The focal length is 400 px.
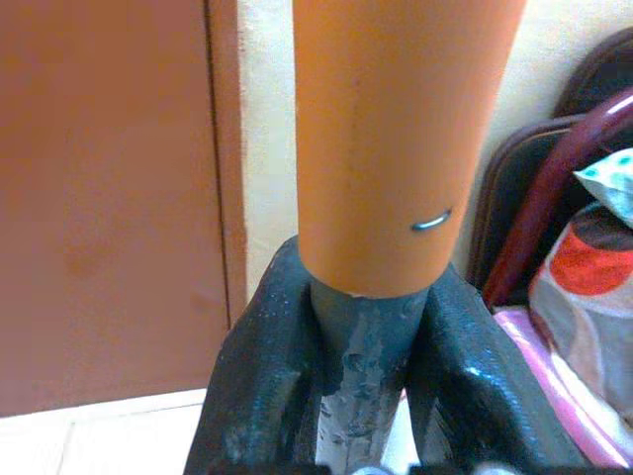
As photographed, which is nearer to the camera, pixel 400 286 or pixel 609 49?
pixel 400 286

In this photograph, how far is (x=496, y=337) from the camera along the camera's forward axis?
0.063m

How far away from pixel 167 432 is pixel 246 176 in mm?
570

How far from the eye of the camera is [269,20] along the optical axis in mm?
505

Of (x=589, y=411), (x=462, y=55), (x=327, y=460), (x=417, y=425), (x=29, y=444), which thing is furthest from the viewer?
(x=29, y=444)

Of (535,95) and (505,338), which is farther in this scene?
(535,95)

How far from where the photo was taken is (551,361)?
0.627 meters

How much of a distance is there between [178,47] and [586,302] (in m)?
0.655

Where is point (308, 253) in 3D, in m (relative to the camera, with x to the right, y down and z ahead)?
(-0.002, 0.003, 0.061)

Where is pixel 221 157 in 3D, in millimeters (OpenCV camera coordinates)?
(-147, -116, 595)

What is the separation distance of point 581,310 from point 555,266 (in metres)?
0.076

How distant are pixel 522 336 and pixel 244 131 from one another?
553 mm

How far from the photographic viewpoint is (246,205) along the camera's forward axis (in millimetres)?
653

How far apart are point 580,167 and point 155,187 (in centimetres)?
62.1

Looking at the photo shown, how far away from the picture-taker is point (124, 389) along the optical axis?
0.849 meters

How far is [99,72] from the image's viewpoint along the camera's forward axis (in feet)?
1.635

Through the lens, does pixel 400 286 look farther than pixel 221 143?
No

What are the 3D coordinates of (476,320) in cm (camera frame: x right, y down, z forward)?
(2.5, 1.3, 6.5)

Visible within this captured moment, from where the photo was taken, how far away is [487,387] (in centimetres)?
5.8

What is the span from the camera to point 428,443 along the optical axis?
6.7 centimetres

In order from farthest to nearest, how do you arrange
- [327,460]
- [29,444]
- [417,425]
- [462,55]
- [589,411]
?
[29,444], [589,411], [327,460], [417,425], [462,55]

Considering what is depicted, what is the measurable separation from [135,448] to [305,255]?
0.921m

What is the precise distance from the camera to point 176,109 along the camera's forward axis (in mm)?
543
